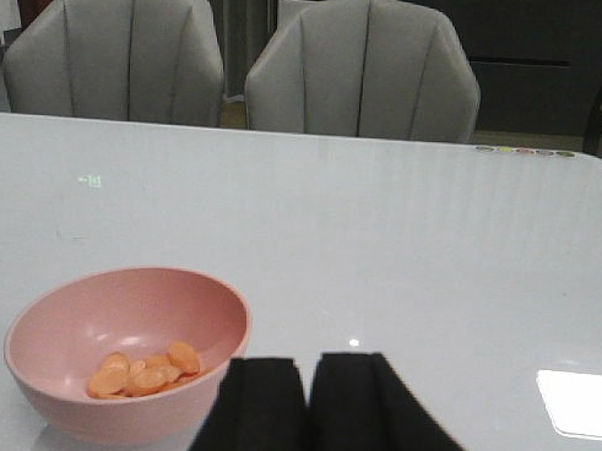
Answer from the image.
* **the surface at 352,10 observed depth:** 1.32m.
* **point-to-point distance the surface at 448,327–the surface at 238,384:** 0.38m.
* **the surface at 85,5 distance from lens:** 1.36m.
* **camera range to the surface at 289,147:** 0.85m.
